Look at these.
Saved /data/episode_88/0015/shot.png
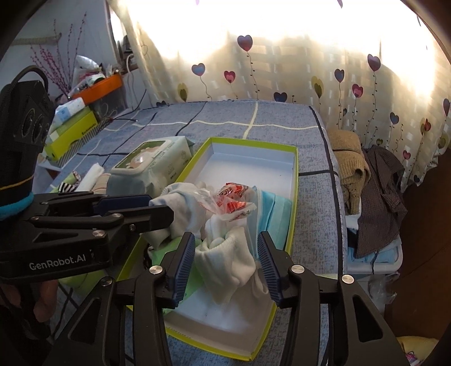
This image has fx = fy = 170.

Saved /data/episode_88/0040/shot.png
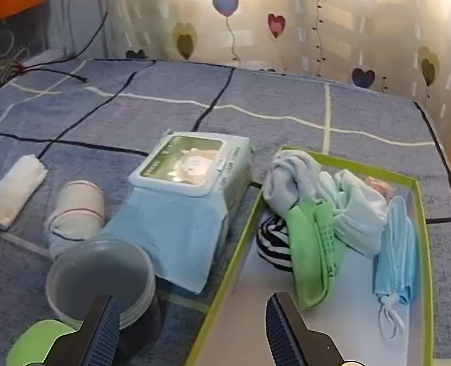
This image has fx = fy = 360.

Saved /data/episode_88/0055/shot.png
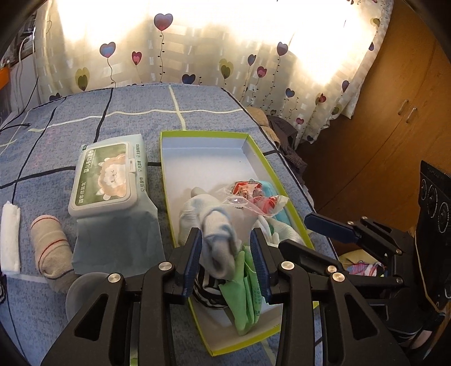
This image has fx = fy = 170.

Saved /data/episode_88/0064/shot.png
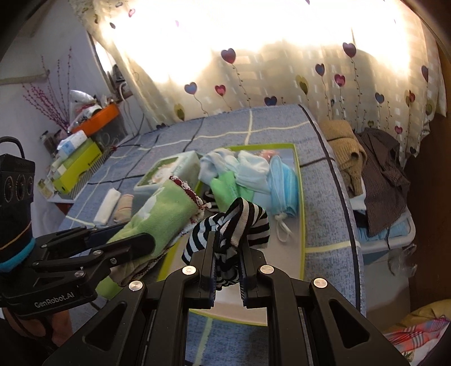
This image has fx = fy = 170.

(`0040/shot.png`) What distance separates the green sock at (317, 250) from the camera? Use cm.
26.5
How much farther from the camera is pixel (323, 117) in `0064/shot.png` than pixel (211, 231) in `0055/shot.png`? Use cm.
39.8
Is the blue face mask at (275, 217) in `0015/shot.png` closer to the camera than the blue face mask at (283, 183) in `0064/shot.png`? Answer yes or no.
yes
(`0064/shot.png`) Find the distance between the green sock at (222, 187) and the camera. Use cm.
24.0
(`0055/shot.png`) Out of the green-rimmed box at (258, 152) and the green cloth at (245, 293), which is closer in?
green cloth
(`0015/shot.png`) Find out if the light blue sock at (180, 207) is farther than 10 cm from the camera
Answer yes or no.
yes
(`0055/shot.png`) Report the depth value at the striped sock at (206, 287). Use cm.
13.4
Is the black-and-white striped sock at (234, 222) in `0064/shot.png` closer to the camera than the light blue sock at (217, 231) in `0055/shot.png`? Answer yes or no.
yes
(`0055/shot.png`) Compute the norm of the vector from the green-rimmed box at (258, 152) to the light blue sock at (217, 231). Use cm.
18.2
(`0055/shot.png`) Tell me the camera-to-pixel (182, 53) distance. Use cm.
40.1
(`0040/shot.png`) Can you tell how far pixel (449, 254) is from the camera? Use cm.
28.7
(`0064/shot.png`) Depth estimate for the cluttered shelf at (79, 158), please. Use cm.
56.4
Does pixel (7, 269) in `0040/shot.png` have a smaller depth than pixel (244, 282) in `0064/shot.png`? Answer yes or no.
no
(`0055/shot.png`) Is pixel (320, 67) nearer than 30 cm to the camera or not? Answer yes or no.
no
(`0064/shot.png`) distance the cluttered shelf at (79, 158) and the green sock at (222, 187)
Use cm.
74.1
